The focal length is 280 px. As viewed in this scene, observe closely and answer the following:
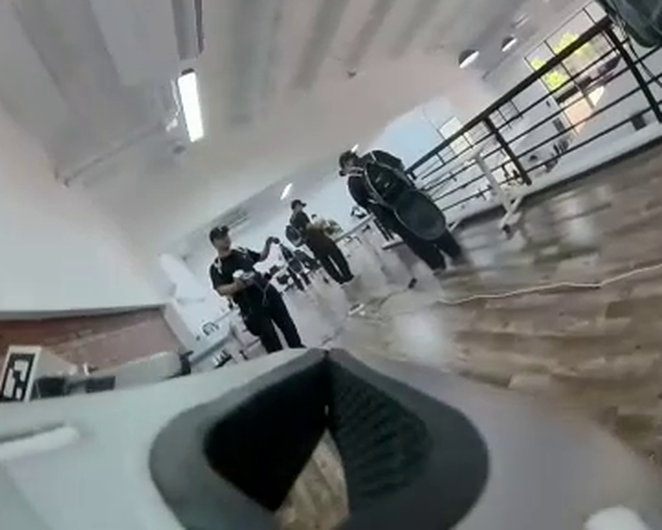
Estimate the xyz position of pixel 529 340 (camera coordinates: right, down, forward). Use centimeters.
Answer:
(93.4, 38.8, 117.7)

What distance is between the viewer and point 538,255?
5.440 feet

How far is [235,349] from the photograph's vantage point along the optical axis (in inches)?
81.33

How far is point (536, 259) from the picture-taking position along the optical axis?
1639mm

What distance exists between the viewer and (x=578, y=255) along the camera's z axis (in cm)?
132.5

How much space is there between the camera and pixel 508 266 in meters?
1.826

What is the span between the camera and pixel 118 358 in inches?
69.99

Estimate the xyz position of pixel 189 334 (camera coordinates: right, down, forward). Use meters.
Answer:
(-1.911, 1.001, 3.597)

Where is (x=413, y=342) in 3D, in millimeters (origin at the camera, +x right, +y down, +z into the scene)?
(564, 541, 1895)

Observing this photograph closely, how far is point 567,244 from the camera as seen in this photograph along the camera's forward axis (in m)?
1.485

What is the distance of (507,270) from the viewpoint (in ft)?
5.911

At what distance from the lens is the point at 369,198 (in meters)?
2.263

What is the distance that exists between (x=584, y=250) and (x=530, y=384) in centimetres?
93.9
